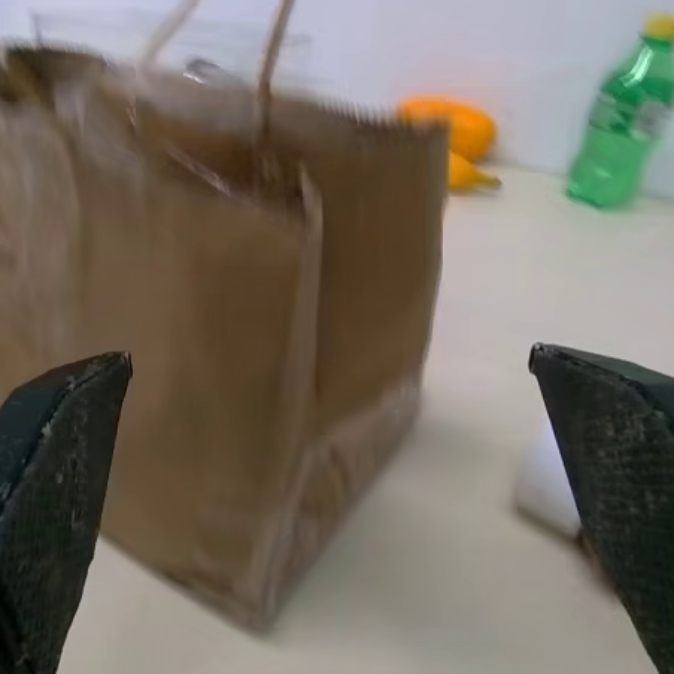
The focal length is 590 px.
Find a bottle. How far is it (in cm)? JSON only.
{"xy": [638, 96], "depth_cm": 52.9}
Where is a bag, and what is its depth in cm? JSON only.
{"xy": [58, 208], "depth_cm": 15.3}
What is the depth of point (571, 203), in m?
0.547
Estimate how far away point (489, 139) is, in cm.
64.3
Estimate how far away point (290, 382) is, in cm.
14.4
